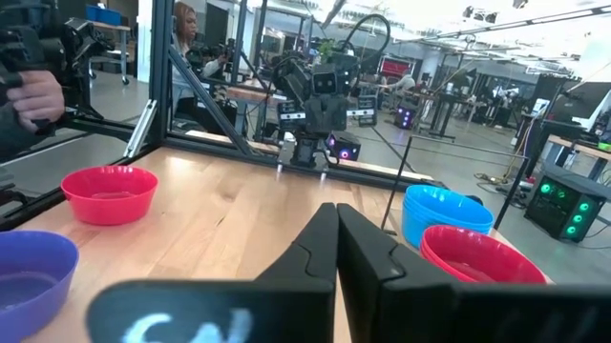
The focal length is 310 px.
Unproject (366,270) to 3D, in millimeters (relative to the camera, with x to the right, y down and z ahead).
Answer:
(14, 23, 69)

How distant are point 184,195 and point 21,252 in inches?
9.56

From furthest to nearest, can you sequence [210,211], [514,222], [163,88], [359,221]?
[514,222]
[163,88]
[210,211]
[359,221]

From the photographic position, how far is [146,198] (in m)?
0.442

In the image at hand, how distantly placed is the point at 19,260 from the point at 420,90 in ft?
14.476

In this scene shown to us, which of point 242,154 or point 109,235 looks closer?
point 109,235

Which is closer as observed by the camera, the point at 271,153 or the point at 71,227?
the point at 71,227

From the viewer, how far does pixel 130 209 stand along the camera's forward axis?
1.393ft

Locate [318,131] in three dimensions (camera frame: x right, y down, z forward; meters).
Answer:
(0.028, -0.074, 0.613)

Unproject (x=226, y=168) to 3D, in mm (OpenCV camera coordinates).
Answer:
(-174, 0, 694)

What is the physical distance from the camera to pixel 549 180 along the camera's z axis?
266.7 cm

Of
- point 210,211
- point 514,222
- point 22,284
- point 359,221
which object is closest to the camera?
point 359,221

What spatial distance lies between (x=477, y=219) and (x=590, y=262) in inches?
103.32

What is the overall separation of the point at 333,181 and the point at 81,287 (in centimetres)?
52.5

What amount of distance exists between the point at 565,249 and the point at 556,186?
0.546 m

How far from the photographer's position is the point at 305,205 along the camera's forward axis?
0.593 m

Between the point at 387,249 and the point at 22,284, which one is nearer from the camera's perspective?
the point at 387,249

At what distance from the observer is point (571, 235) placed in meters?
2.499

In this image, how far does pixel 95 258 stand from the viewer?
0.355 meters

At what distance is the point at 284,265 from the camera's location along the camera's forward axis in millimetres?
63

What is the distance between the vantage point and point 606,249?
2508 mm

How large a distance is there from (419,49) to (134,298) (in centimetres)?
460.6

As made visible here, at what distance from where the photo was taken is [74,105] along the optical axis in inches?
28.35
